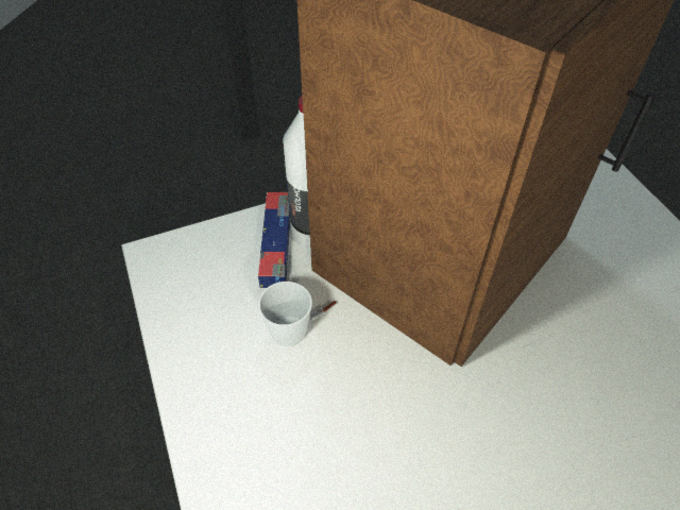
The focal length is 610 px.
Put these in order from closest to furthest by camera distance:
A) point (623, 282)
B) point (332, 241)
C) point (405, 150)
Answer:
point (405, 150)
point (332, 241)
point (623, 282)

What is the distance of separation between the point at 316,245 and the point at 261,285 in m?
0.127

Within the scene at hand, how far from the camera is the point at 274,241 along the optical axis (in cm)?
112.0

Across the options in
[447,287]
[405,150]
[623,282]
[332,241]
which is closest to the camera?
[405,150]

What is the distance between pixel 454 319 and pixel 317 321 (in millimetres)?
254

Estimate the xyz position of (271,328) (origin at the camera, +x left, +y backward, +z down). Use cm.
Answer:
(11.0, -97.4, 11.8)

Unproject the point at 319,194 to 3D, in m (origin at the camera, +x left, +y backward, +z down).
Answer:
(0.032, -0.945, -0.093)

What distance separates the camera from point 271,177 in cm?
240.8

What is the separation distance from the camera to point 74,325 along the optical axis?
1.977m

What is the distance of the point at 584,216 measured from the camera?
120.9 cm

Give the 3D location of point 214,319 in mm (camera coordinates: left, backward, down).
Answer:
(220, -1057, 112)

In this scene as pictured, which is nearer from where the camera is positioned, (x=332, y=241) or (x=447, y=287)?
(x=447, y=287)

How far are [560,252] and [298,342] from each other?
519mm

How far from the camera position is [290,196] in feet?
3.515

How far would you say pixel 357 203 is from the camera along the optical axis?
89.0cm

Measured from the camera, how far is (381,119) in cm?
74.4

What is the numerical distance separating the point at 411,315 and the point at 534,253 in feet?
0.714

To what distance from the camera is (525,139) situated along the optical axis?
634mm

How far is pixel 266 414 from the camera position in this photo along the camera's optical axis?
3.112 feet

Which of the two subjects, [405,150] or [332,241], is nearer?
[405,150]

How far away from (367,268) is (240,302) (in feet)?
0.811

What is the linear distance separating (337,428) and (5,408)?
4.380 feet

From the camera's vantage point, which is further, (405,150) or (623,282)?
(623,282)
